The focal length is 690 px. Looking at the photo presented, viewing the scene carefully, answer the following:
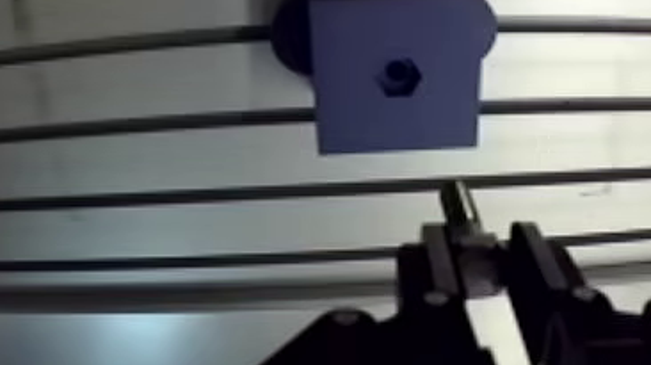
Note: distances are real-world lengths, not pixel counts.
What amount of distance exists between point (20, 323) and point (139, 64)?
21.8 centimetres

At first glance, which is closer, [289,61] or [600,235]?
[289,61]

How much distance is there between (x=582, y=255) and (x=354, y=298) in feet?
0.518

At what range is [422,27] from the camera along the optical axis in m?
0.284

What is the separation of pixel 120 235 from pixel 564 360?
0.347 m

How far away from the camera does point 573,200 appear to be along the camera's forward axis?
0.416 metres

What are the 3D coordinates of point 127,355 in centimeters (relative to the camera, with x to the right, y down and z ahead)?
(-14.2, 12.3, 46.3)

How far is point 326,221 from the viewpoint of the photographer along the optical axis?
1.381 feet

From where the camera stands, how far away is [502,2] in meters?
0.348

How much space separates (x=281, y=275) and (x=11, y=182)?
0.186 metres

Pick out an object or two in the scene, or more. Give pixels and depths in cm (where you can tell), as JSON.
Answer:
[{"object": "blue block", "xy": [392, 56], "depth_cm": 29.0}, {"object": "bench", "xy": [89, 360], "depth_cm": 46.8}, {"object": "bolt", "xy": [458, 212]}]

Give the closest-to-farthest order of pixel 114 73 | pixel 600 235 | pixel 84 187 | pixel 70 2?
pixel 70 2, pixel 114 73, pixel 84 187, pixel 600 235

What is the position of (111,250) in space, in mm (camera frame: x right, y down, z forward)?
(-140, 44, 430)

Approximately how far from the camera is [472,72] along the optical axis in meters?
0.294

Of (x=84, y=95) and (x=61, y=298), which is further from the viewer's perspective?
(x=61, y=298)

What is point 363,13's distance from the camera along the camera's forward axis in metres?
0.281

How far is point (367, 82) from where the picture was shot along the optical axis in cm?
29.7

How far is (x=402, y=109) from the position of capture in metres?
0.303
